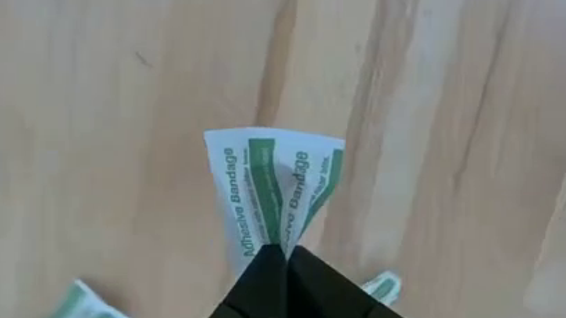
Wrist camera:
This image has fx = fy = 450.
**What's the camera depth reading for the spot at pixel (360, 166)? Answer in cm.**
22.8

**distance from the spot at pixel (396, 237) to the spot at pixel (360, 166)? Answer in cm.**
4.5

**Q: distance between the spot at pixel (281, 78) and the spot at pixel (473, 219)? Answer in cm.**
13.4

